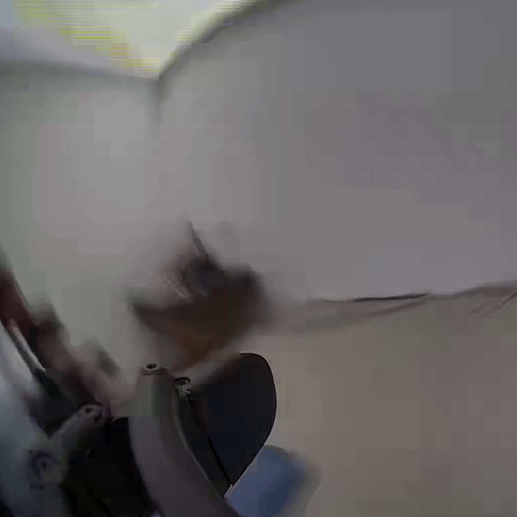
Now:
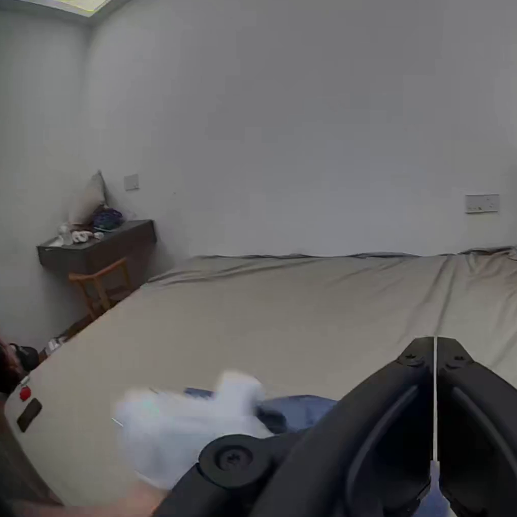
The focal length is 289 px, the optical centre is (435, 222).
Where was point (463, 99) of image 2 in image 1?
out of view
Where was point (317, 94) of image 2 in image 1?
[416, 134]
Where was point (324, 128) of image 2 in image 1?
[429, 168]
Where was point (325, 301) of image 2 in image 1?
[453, 343]
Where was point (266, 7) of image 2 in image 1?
[345, 52]
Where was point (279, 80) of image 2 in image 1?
[374, 124]
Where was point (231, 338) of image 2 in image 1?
[362, 389]
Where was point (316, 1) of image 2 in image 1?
[396, 41]
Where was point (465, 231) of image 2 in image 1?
out of view
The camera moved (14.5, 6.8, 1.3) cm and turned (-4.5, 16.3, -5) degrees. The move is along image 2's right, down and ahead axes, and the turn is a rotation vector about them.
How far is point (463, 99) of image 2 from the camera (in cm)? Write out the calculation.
In image 1: out of view, so can't triangulate
Depth by eye ≈ 131.3 cm
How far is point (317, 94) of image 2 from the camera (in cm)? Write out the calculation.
In image 1: (416, 134)
Lens distortion: too large to triangulate
Depth by eye ≈ 123.3 cm
